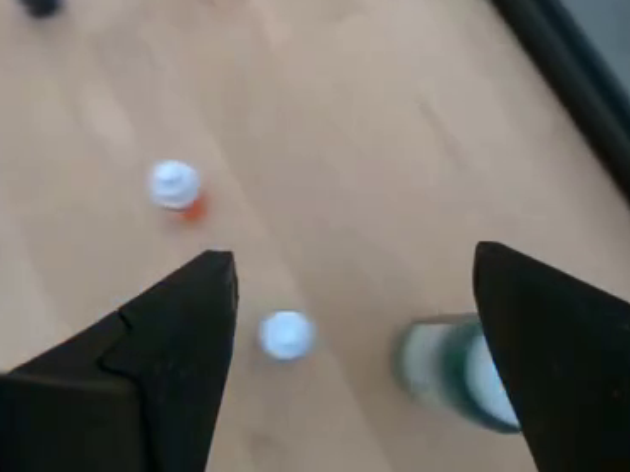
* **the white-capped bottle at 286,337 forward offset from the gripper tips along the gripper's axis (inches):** 2.5
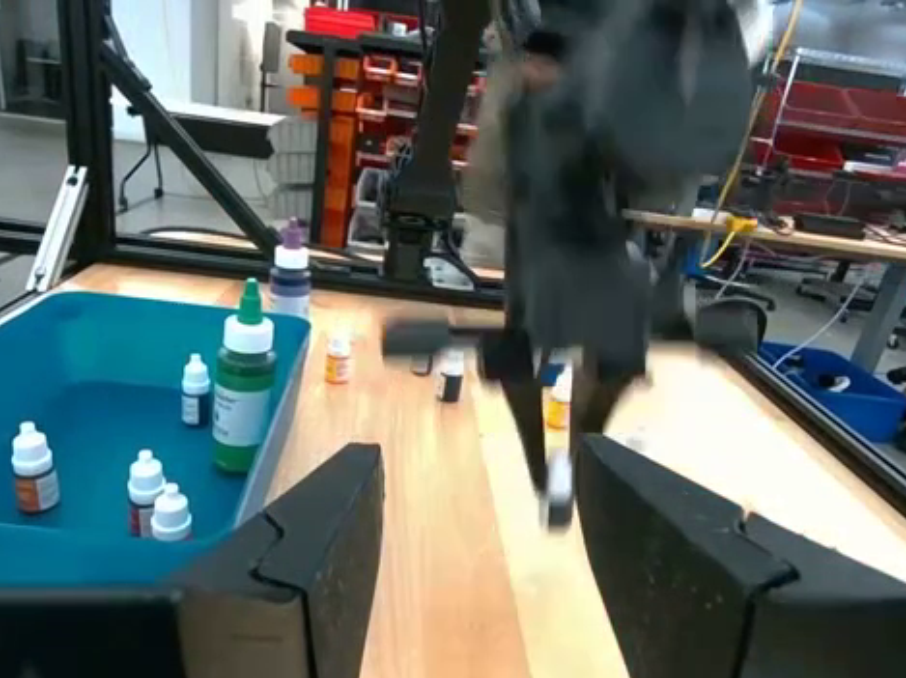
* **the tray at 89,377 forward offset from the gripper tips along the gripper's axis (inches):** 12.8
